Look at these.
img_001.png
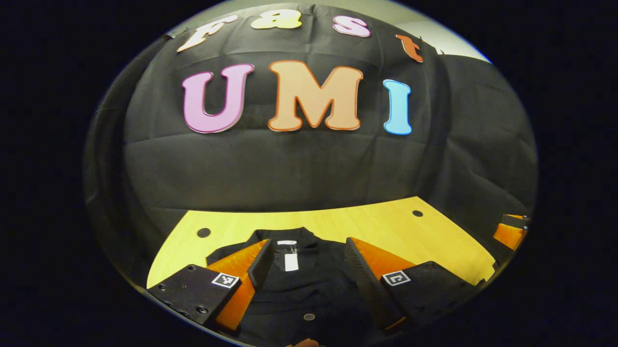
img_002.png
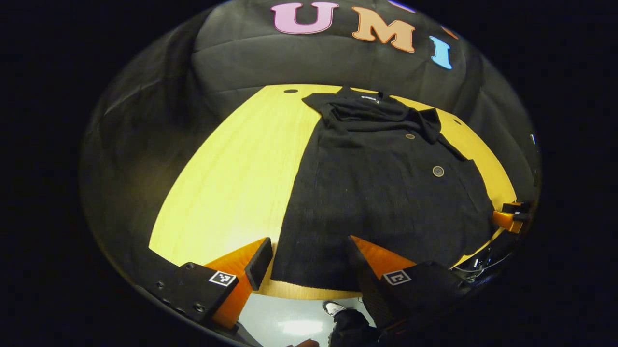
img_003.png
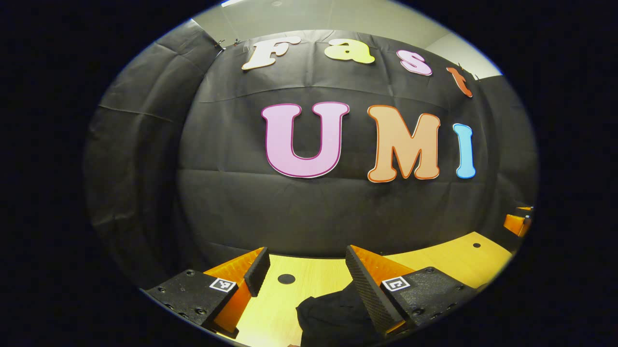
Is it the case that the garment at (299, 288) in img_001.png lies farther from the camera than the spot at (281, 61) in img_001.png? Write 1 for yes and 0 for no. 0
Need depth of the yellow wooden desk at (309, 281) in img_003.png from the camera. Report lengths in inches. 13.2
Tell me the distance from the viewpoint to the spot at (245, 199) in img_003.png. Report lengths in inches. 19.4
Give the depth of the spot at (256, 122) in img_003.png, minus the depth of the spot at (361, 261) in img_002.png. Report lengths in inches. 16.3
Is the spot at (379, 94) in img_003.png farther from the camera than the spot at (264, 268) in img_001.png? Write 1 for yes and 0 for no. 1
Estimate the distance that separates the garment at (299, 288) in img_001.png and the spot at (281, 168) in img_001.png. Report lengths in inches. 16.9
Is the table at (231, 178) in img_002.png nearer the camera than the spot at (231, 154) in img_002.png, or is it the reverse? table at (231, 178) in img_002.png
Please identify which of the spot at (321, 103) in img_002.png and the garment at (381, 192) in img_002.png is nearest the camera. garment at (381, 192) in img_002.png
